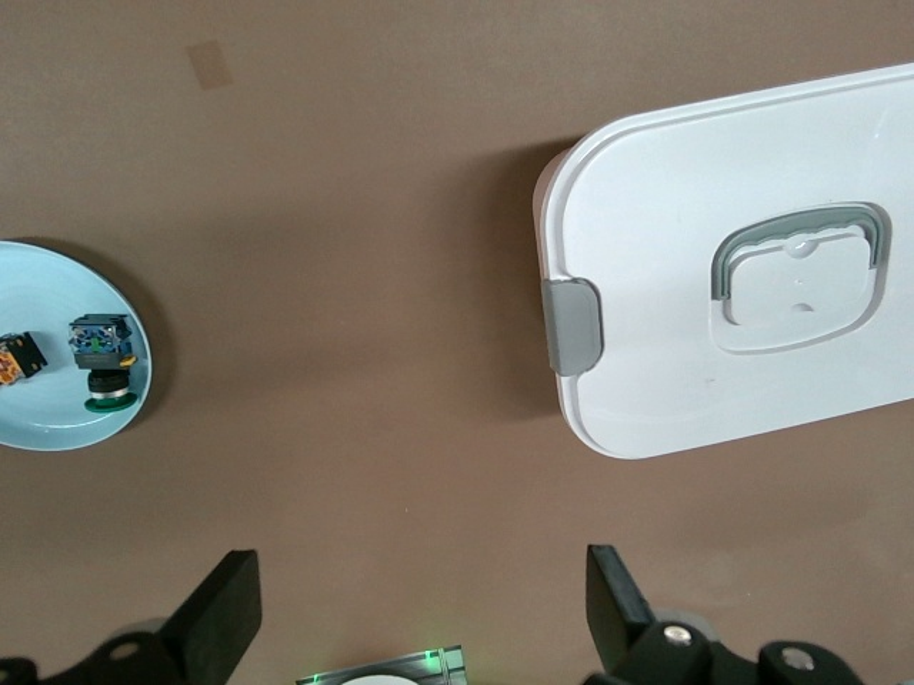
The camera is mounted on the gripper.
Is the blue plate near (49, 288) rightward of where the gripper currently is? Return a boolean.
False
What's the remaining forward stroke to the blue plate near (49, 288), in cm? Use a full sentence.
Ignoring sideways offset, the blue plate near (49, 288) is ahead of the fingertips along the tool axis by 28.9 cm.
